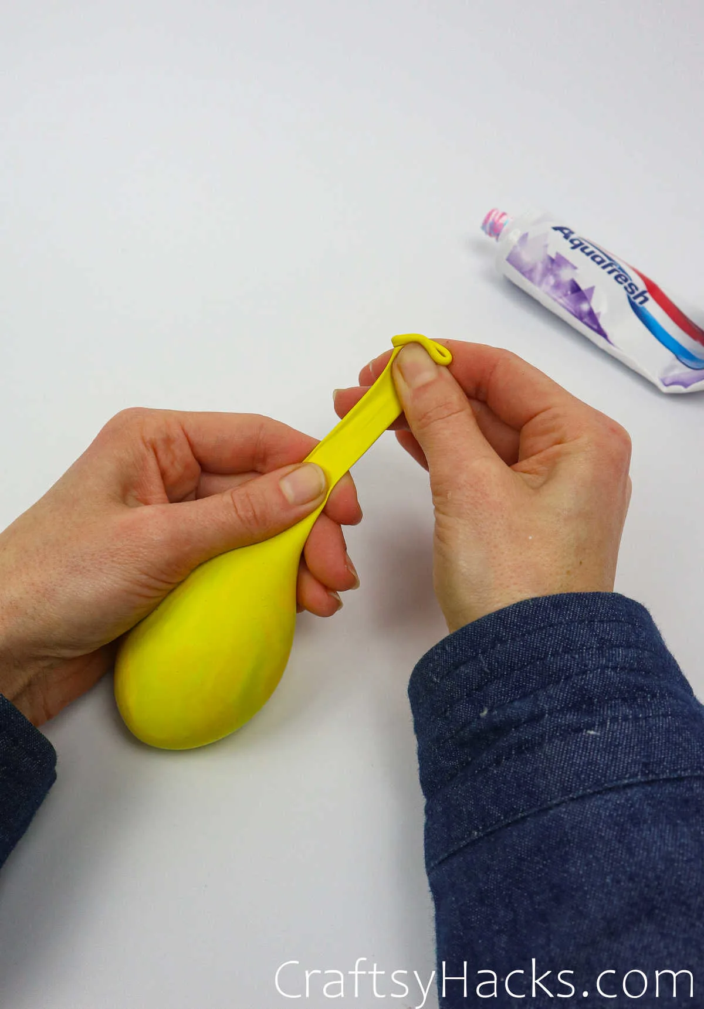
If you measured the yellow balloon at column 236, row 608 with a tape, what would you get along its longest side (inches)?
roughly 6.7 inches
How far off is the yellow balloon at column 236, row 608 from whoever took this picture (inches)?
roughly 12.9 inches
